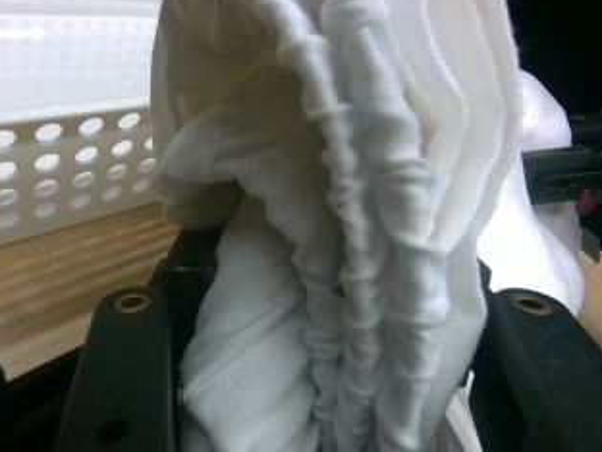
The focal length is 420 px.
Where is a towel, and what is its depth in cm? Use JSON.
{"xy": [338, 91], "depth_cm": 5.7}
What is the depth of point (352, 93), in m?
0.056
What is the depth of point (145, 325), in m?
0.067
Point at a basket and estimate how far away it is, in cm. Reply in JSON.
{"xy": [4, 122], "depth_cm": 12.7}
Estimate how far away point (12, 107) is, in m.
0.228
